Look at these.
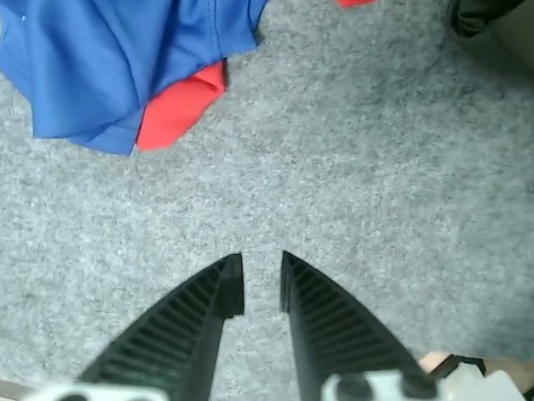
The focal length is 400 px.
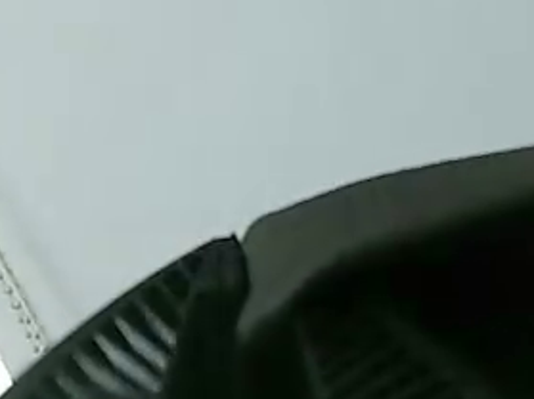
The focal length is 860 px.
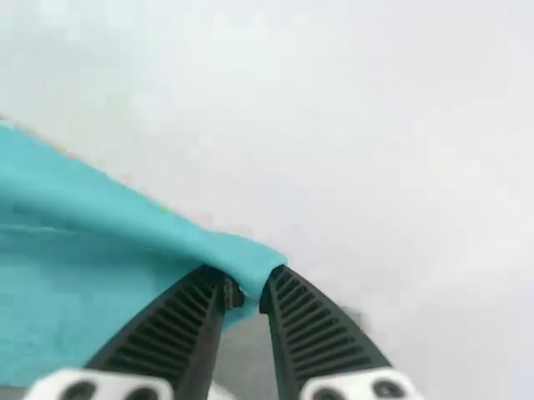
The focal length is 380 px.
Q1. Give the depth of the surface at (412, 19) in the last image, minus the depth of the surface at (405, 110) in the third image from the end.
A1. 27.3 cm

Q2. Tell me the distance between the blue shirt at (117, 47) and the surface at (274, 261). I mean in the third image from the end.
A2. About 14.6 cm

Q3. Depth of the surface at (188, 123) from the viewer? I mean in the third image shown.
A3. About 51.3 cm

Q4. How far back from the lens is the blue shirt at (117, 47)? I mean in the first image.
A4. About 18.1 cm

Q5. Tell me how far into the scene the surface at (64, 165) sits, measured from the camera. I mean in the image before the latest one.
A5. About 72.2 cm

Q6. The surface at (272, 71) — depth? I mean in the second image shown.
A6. About 65.8 cm

